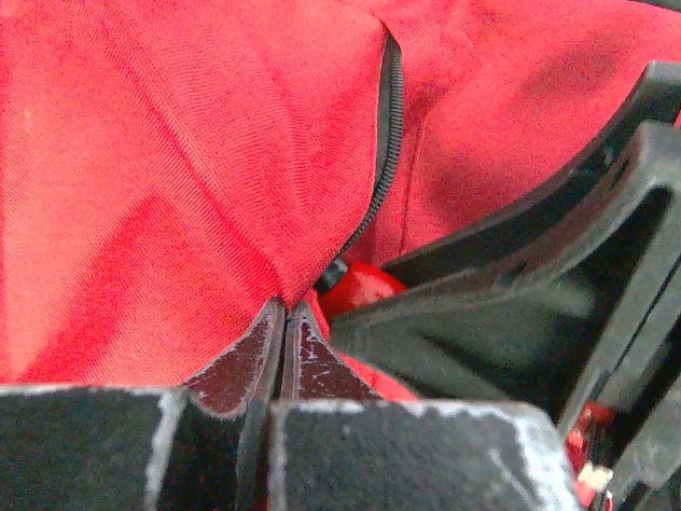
The off-center distance of the black zipper @ x=387, y=135 from the gripper centerline is 32 mm to the right.
Depth-wise, along the approach, the black zipper @ x=387, y=135 lies in front of the fingers by 51 mm.
